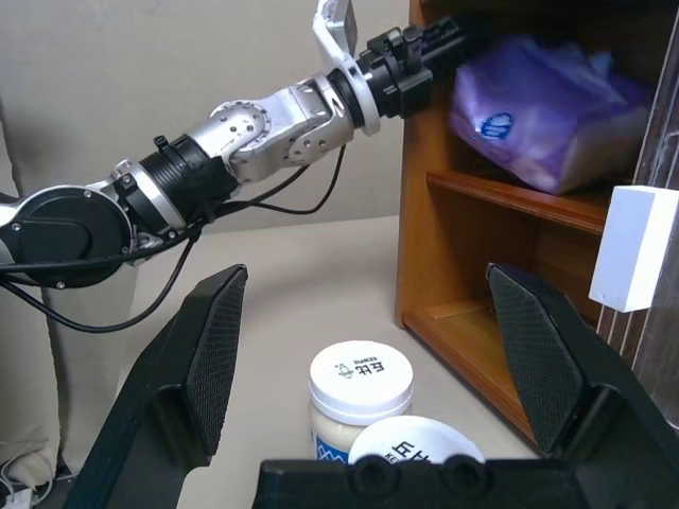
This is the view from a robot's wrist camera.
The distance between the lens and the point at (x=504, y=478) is 0.061 m.
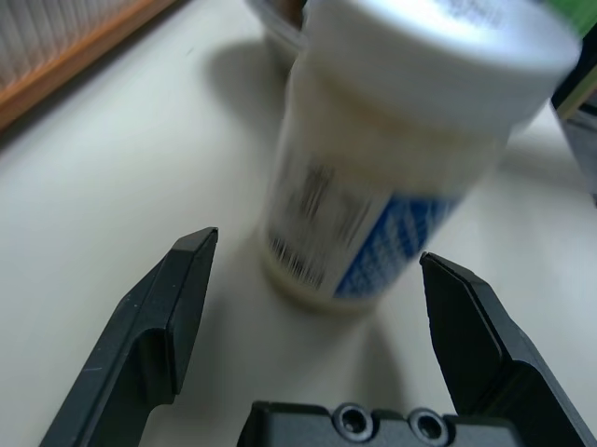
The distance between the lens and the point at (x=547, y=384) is 0.066 m.
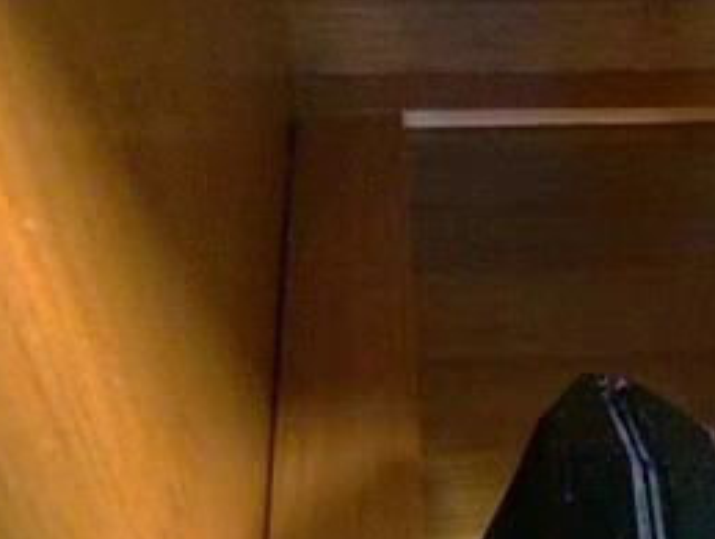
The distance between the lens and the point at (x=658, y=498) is 0.078 m.
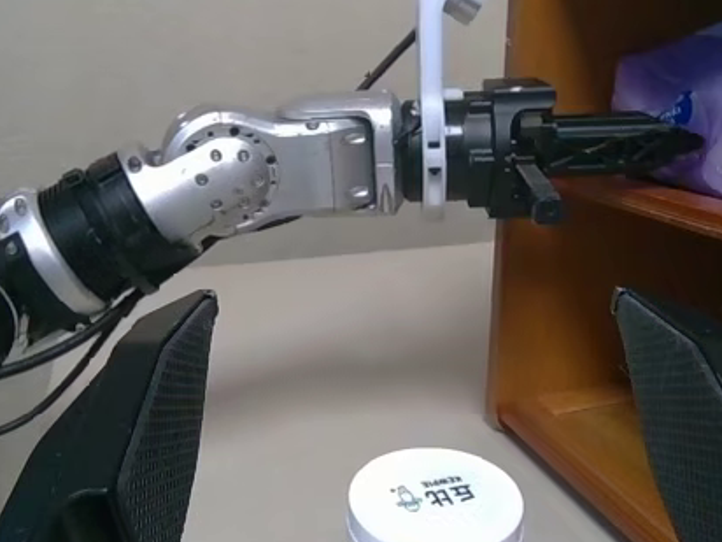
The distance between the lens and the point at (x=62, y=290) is 0.308 m.
